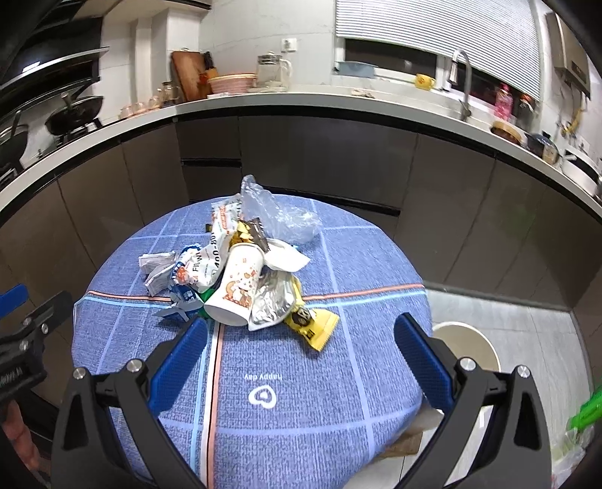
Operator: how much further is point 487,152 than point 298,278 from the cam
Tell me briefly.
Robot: Just about 25.4 centimeters.
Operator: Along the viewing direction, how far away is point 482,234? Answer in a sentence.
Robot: That's 77.1 centimeters.
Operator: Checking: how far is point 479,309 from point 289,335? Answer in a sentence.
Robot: It comes to 117.1 centimeters.
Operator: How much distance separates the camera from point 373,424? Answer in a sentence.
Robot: It's roughly 16.7 centimeters from the lens.
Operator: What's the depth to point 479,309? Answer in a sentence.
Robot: It's roughly 91.8 centimeters from the lens.
